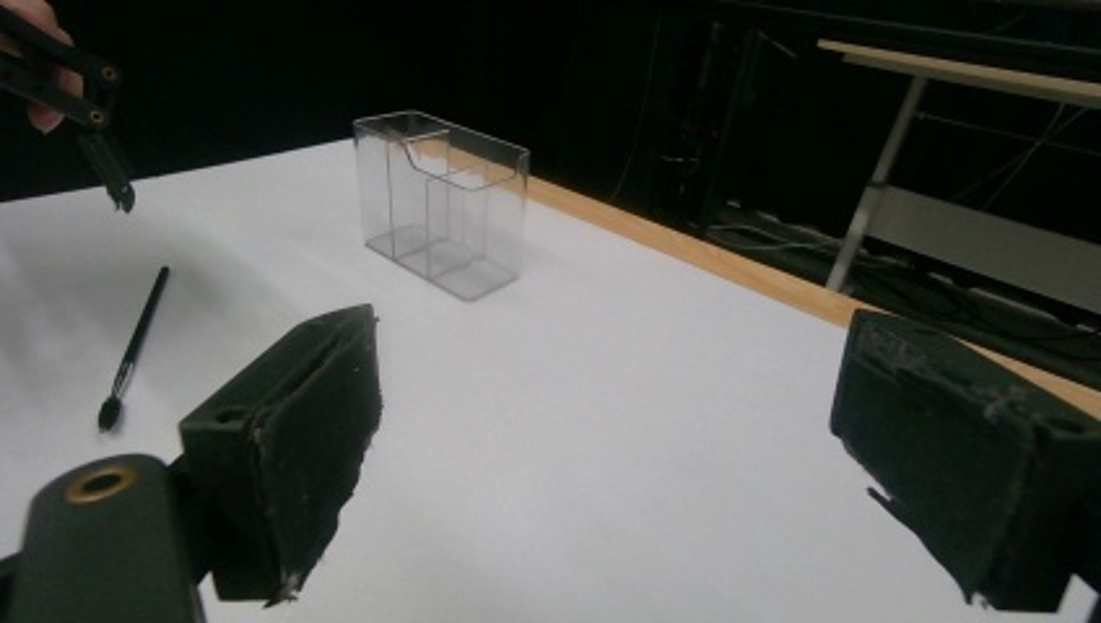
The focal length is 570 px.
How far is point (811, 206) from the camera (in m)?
2.023
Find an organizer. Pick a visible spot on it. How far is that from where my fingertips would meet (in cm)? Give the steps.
Where the fingertips would meet: pixel (593, 354), depth ≈ 11.2 cm
Organizer: pixel (437, 149), depth ≈ 43.5 cm
Forward = object depth - fingertip depth = 43.5 - 11.2 = 32.3 cm
Right of the fingertips ≈ -9.4 cm
Down from the fingertips ≈ -13.5 cm
Total distance = √(forward² + right² + down²) = √(32.3² + (-9.4)² + (-13.5)²) = 36.2 cm
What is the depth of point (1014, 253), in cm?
135.2
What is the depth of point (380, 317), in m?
0.382
